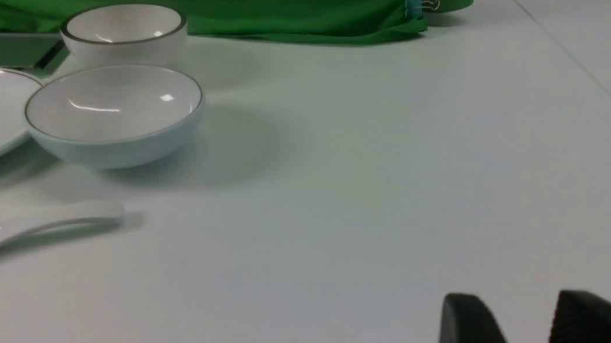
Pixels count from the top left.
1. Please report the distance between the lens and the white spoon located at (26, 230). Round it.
roughly 35 centimeters
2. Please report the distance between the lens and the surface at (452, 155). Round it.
roughly 43 centimeters
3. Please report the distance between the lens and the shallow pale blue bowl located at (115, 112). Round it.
roughly 49 centimeters
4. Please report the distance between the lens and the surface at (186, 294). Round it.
roughly 31 centimeters
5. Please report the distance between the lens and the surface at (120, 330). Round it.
roughly 28 centimeters
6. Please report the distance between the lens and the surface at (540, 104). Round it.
roughly 52 centimeters
